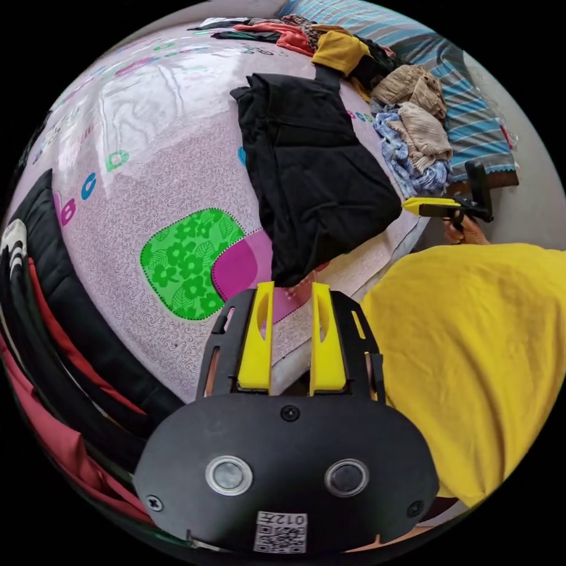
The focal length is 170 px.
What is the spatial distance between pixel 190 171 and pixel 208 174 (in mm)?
24

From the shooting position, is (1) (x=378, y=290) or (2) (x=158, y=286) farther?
(1) (x=378, y=290)

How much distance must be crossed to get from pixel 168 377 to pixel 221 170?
25.9 centimetres

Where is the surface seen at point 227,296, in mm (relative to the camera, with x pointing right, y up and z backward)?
(-65, -9, -181)

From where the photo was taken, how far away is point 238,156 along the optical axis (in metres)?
0.175

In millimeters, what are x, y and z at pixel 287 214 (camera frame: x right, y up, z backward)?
(3, 81, -173)

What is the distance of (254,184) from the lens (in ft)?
0.591

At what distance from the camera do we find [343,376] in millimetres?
64

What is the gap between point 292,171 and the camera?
17.3 centimetres

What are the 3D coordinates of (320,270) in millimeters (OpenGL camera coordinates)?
(50, 25, -233)

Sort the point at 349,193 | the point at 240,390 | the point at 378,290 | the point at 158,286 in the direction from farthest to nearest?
the point at 378,290
the point at 349,193
the point at 158,286
the point at 240,390

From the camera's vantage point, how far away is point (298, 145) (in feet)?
0.566

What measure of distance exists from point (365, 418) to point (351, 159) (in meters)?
0.296

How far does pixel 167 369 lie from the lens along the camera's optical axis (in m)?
0.148

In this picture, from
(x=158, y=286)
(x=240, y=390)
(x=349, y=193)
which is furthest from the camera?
(x=349, y=193)

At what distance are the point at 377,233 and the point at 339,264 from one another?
0.263 feet

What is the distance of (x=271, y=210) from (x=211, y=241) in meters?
0.077

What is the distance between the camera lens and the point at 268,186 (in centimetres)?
17.0

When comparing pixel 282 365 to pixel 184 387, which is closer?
pixel 184 387

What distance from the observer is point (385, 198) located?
21.4cm

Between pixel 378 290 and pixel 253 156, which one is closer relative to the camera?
pixel 253 156

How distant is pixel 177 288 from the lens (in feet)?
0.501

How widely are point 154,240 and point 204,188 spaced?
8.4 cm
